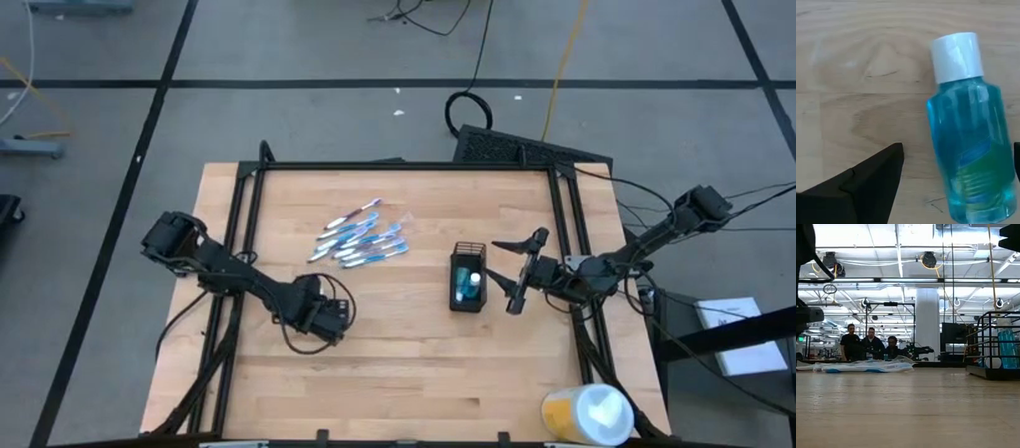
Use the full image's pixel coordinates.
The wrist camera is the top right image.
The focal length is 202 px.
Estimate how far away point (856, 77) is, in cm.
10.8
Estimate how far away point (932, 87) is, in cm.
11.1
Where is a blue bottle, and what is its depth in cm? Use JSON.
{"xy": [972, 149], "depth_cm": 9.1}
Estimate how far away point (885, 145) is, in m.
0.114
